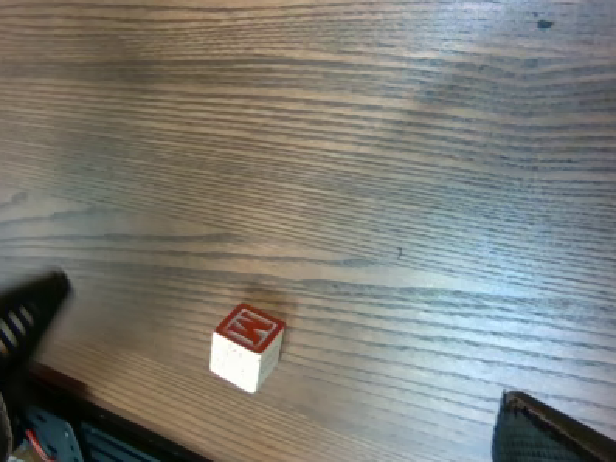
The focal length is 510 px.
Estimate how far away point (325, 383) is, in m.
0.285
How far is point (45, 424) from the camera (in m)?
0.459
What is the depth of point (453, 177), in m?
0.198
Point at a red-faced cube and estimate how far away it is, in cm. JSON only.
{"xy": [247, 337], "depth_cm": 26.9}
